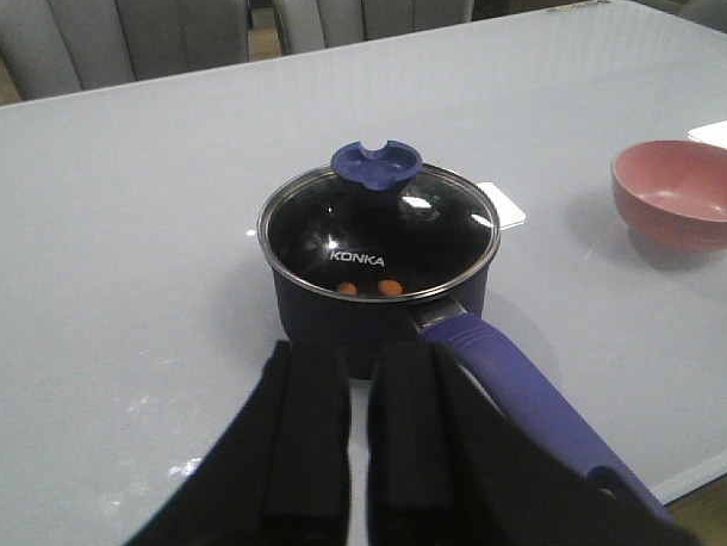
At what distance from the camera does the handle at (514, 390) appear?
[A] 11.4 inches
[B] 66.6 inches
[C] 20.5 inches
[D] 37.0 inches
[A]
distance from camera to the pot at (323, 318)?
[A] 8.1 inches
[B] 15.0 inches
[B]
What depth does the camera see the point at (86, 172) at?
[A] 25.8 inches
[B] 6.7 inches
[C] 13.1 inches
[A]
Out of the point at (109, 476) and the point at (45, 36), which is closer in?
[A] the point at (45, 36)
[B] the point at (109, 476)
[B]
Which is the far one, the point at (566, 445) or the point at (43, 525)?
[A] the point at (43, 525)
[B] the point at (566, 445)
[A]
